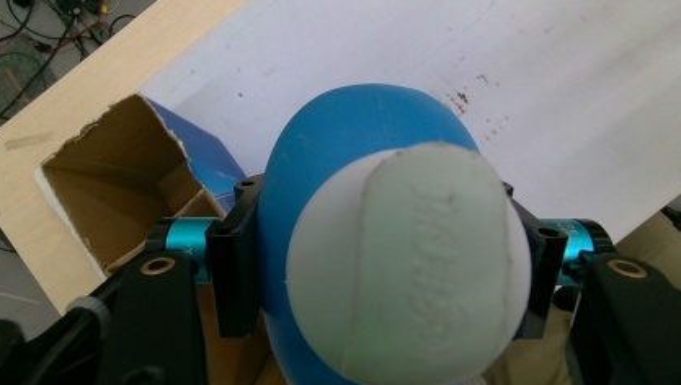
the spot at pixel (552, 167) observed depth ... 41 centimetres.
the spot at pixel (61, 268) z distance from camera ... 45 centimetres.
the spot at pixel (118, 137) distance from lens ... 31 centimetres.
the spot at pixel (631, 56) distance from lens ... 41 centimetres.
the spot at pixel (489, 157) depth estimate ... 41 centimetres.
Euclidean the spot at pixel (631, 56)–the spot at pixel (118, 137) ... 55 centimetres.
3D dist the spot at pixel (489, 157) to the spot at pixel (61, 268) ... 55 centimetres.
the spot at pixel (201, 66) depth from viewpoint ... 44 centimetres.
